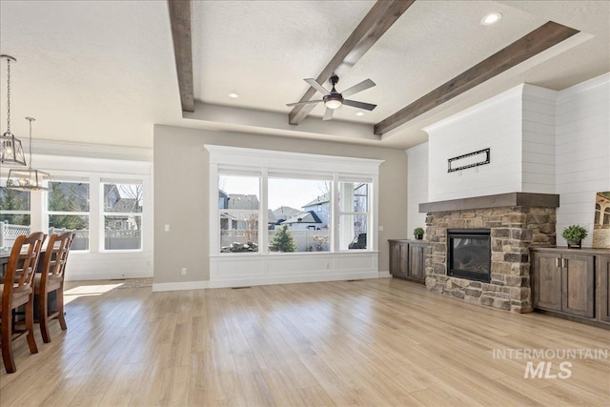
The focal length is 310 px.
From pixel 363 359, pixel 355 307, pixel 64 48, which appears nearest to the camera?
pixel 363 359

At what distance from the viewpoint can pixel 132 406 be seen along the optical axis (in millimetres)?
1990

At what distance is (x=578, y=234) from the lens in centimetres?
384

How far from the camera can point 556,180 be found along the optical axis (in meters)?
4.36

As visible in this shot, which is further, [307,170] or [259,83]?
[307,170]

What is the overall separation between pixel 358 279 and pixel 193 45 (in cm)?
517

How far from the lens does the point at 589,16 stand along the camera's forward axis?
276cm

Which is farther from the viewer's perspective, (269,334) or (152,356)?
(269,334)

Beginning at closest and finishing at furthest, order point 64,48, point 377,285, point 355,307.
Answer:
point 64,48 → point 355,307 → point 377,285

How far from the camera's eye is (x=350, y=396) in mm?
2098

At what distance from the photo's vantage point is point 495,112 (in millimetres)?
4500

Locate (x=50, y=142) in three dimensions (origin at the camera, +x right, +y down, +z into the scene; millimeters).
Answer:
(-5389, -1289, 6633)

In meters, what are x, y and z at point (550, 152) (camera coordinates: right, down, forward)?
(3.39, -0.70, 4.33)

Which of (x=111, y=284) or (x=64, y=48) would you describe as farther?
(x=111, y=284)

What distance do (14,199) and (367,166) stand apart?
7573 millimetres

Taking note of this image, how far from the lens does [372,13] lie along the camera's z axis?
2.94 metres

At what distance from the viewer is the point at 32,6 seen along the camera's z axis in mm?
2627

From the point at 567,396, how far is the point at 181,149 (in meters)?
5.88

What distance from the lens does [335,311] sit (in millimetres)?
4176

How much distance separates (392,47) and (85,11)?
10.0 ft

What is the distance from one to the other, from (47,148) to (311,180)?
562 centimetres

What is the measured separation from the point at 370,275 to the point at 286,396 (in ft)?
16.3

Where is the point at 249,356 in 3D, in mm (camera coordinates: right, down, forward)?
(-488, 1334, 2746)
